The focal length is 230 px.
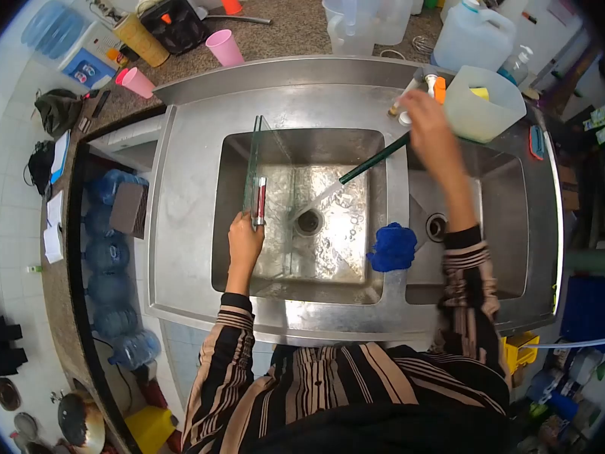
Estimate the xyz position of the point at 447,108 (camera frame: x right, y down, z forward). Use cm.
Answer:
(34.7, -28.6, 42.3)

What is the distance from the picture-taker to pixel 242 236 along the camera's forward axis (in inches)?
16.69

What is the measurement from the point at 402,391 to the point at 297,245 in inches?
27.12

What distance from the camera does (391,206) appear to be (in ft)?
1.75

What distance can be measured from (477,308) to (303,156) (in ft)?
2.42

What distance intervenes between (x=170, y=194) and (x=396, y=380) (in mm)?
725

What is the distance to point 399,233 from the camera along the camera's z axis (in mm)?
509

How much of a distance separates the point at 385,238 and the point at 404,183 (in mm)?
150

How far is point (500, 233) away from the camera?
0.70 meters

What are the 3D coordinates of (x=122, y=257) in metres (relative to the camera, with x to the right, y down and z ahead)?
(-1.344, 0.211, 1.348)

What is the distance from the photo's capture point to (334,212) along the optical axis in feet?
2.80

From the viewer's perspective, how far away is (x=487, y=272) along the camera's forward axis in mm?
265

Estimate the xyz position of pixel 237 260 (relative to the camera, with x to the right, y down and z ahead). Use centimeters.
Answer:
(-11.9, 6.1, 41.4)

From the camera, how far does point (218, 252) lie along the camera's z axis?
60.9cm

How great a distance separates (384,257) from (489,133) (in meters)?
0.45

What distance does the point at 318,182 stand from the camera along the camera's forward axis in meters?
0.86

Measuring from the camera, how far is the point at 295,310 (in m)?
0.55
